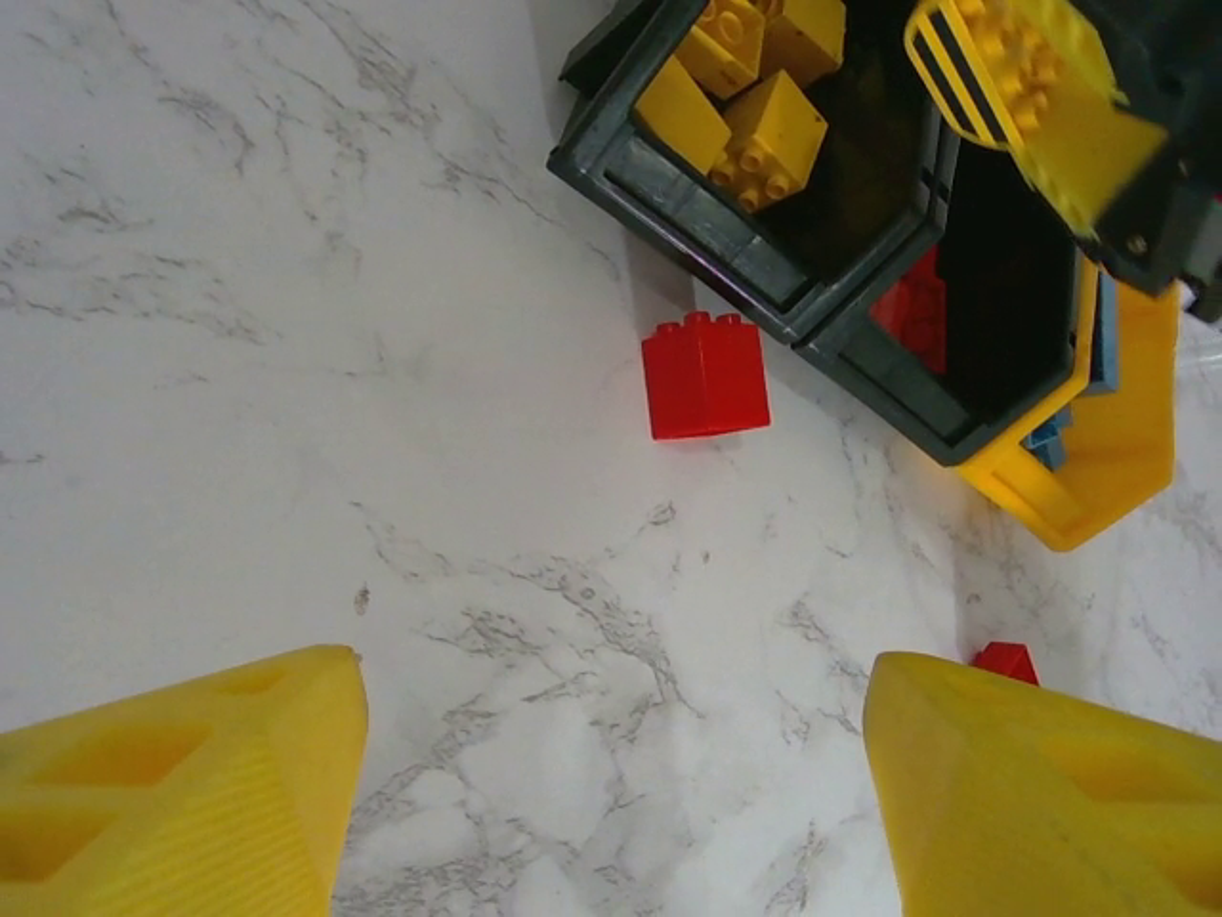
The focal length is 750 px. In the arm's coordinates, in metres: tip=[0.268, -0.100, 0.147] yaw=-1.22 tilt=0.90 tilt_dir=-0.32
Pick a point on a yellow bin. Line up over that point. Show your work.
Yellow bin: at (1127, 421)
Where the gripper would land: (304, 619)
Error right in the image ≈ 0.418 m
Error up in the image ≈ 0.100 m
Image right, in the arm's axes = (cos(yaw), sin(yaw)) = (cos(-1.22), sin(-1.22)) = (0.344, -0.939)
Image up, in the arm's axes = (-sin(yaw), cos(yaw)) = (0.939, 0.344)
Move = error right * image right + error up * image up = 0.418 * (0.344, -0.939) + 0.100 * (0.939, 0.344) = (0.238, -0.358) m
Target = tip + move = (0.268, -0.100) + (0.238, -0.358) = (0.506, -0.458) m
Length of the move = sqrt(0.238^2 + (-0.358)^2) = 0.430 m
Already lined up (within 0.02 m)? 0.430 >= 0.02, so no
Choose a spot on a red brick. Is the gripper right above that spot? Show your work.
Red brick: at (705, 377)
Where the gripper would land: (304, 619)
Error right in the image ≈ 0.120 m
Error up in the image ≈ 0.082 m
Image right, in the arm's axes = (cos(yaw), sin(yaw)) = (cos(-1.22), sin(-1.22)) = (0.344, -0.939)
Image up, in the arm's axes = (-sin(yaw), cos(yaw)) = (0.939, 0.344)
Move = error right * image right + error up * image up = 0.120 * (0.344, -0.939) + 0.082 * (0.939, 0.344) = (0.118, -0.084) m
Target = tip + move = (0.268, -0.100) + (0.118, -0.084) = (0.386, -0.184) m
Length of the move = sqrt(0.118^2 + (-0.084)^2) = 0.145 m
Lined up (within 0.02 m)? 0.145 >= 0.02, so no
